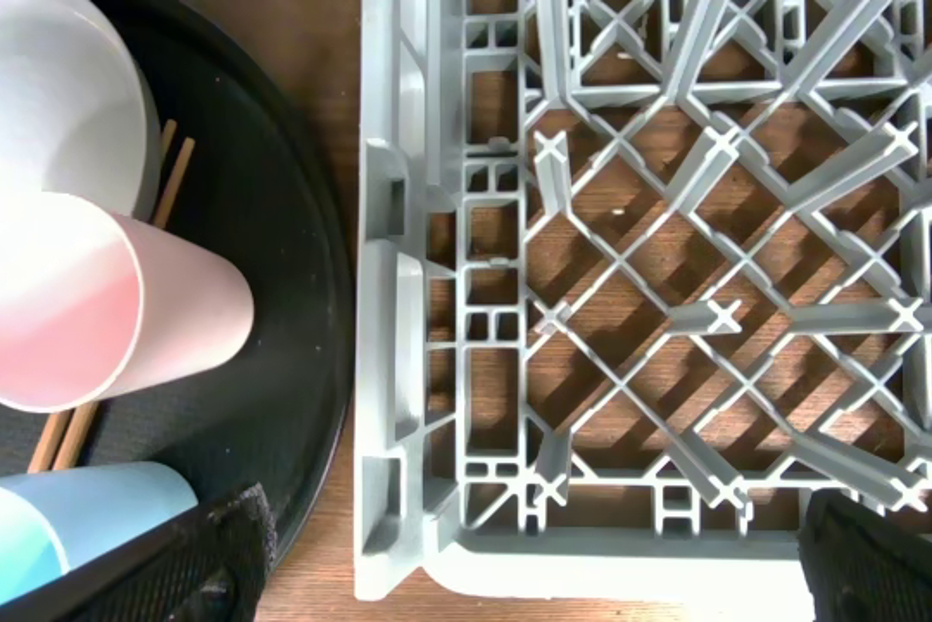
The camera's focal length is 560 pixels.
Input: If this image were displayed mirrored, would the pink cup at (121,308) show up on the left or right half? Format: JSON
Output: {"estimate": "right"}
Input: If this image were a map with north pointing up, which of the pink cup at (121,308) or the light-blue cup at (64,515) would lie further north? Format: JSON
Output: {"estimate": "the pink cup"}
